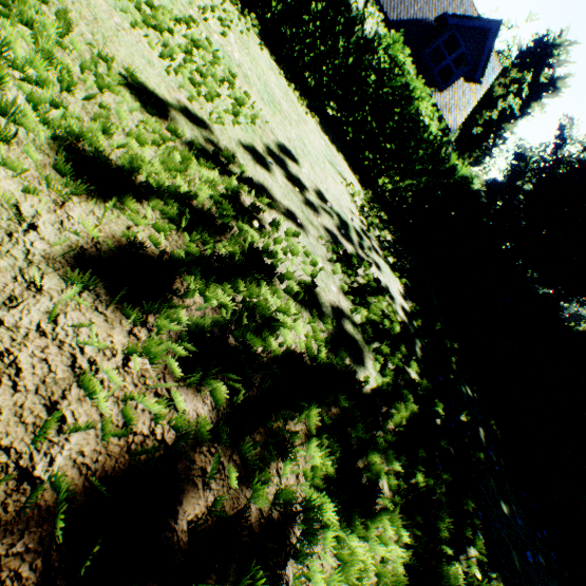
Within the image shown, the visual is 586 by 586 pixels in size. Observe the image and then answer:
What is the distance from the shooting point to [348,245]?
14.9 feet

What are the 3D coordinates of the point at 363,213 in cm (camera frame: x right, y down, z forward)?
(137, -155, 660)

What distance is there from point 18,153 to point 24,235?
432mm

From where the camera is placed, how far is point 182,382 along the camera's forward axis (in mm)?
1470

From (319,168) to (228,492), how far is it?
4938mm

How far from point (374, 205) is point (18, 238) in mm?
7641

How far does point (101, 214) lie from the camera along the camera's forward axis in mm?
1572

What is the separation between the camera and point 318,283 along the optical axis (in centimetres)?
305

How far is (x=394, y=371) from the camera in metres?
3.35

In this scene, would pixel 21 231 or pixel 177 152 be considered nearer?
pixel 21 231

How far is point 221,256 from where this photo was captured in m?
2.03

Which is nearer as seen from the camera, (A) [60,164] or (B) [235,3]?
(A) [60,164]

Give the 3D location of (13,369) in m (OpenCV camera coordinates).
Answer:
(-0.87, 0.24, 1.03)

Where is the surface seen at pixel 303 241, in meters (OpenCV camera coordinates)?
(0.10, -0.51, 3.31)

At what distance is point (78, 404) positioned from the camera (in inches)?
44.3

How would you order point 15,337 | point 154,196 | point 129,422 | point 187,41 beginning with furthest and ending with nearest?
point 187,41 > point 154,196 > point 129,422 > point 15,337

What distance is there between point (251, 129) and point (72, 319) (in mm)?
3365

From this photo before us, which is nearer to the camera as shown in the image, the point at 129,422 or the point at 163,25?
the point at 129,422

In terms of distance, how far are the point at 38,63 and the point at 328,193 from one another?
3874mm

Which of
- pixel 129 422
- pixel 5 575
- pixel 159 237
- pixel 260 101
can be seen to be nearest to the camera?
pixel 5 575

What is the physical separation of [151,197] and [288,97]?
5512mm

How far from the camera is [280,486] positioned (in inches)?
63.1

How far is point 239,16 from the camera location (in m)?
5.91
